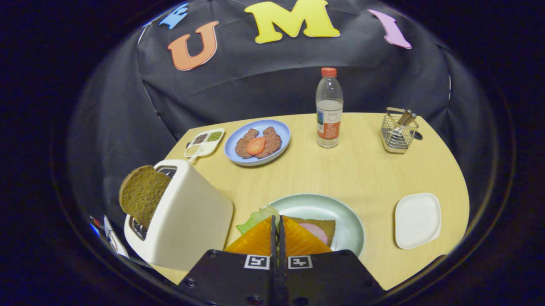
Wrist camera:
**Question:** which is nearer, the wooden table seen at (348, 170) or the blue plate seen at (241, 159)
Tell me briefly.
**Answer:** Should be the wooden table.

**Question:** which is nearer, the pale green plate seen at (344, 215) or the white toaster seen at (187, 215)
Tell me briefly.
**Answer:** Should be the white toaster.

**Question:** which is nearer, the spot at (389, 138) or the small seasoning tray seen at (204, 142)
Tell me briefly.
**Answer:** Should be the spot at (389, 138).

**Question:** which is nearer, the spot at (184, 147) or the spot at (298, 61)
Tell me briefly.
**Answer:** Should be the spot at (298, 61).

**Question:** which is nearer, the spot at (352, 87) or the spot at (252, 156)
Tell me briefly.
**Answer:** Should be the spot at (252, 156).

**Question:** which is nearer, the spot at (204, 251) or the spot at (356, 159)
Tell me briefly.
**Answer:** Should be the spot at (204, 251).

